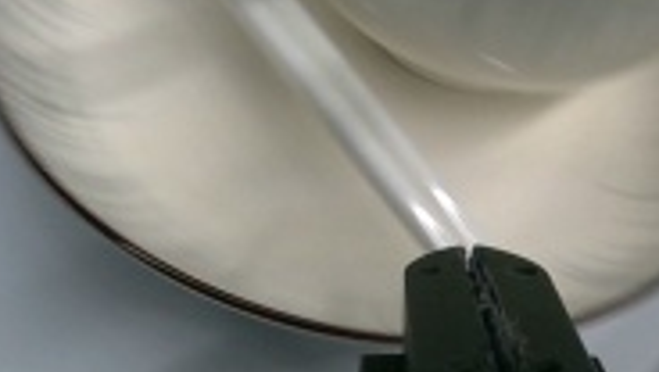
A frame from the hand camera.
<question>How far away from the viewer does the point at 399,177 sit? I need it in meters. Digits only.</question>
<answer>0.174</answer>
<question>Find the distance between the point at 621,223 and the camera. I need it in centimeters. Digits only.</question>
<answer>17.6</answer>
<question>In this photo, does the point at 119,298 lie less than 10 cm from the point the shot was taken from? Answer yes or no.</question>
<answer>No</answer>
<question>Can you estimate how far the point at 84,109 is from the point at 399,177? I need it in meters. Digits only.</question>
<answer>0.070</answer>
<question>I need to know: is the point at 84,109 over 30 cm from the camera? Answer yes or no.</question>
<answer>No</answer>
